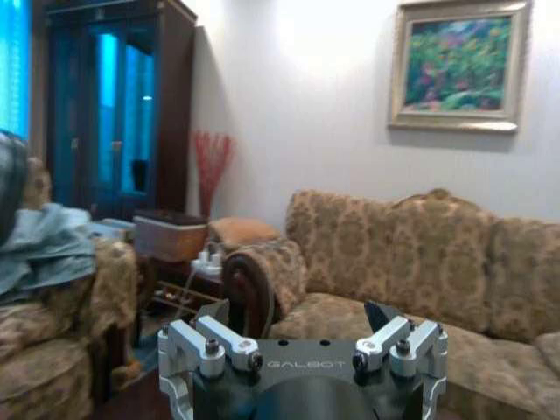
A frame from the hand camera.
Of the spot at pixel <94, 246> and the spot at pixel <24, 19>, the one in front from the camera's view is the spot at pixel <94, 246>.
In camera coordinates, the spot at pixel <464, 307> has a depth of 5.3ft.
In camera coordinates, the spot at pixel <251, 204> has a depth of 8.3ft.
